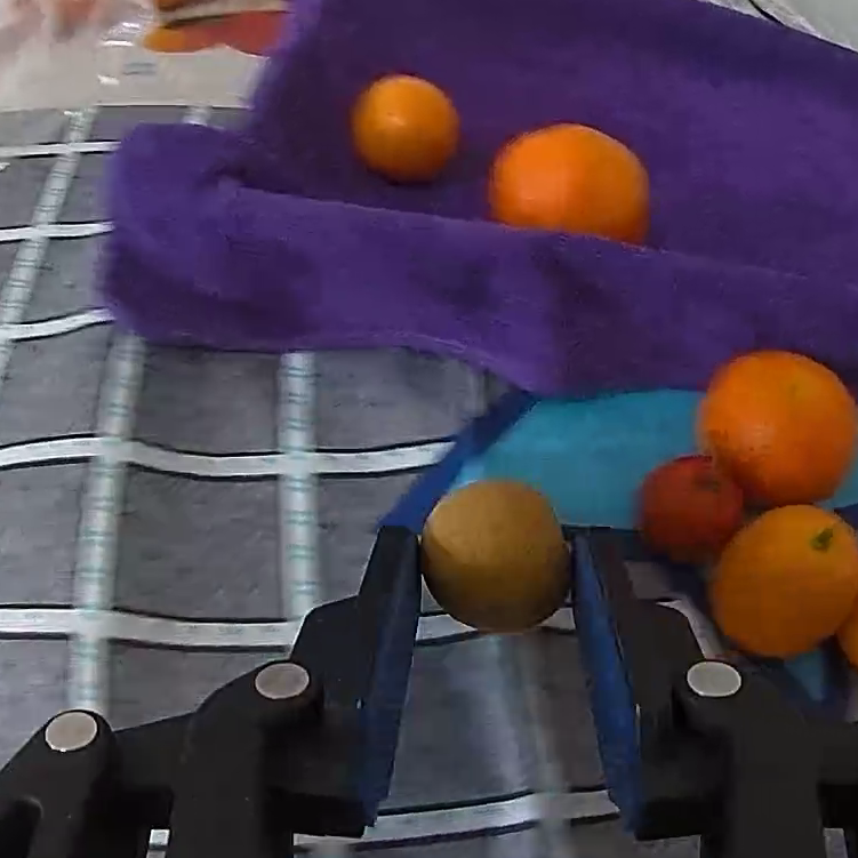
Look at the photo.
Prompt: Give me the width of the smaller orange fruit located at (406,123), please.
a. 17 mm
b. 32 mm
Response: b

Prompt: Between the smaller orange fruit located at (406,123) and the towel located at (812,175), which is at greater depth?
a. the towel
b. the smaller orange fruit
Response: a

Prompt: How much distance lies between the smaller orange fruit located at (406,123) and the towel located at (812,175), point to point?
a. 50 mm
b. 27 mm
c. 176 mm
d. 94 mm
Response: c

